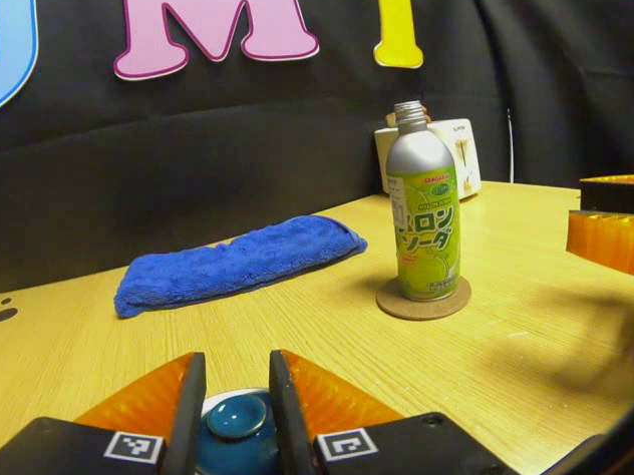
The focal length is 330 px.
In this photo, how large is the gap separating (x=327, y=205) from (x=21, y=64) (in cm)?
63.0

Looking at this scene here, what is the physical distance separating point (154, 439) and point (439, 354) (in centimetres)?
21.0

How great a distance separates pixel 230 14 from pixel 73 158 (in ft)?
1.225

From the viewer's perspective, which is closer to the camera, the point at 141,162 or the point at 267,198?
the point at 141,162

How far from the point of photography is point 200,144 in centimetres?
47.0

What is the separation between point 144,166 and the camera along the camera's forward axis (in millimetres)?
436

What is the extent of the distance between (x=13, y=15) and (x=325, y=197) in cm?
69.6

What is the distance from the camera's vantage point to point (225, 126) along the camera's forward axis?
0.479 meters

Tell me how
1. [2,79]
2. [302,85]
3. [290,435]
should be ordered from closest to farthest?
[290,435], [2,79], [302,85]

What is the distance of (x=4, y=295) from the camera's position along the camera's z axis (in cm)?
38.3

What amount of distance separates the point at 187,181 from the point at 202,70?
0.212 meters

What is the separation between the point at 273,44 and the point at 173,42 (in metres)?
0.171

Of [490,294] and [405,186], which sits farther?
[490,294]

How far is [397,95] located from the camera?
0.618 metres

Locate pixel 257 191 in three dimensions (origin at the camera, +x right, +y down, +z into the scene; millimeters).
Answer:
(-105, -92, 559)

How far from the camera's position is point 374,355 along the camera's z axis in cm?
23.5

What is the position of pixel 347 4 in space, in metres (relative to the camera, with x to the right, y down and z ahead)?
(0.103, -0.515, 0.484)

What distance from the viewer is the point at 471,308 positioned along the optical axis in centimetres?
26.3

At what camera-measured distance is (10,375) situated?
0.613ft

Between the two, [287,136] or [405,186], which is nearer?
[405,186]

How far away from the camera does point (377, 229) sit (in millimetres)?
525

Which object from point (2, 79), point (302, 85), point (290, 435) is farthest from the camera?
point (302, 85)

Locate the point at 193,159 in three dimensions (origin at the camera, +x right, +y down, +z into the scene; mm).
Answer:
(-197, -143, 474)
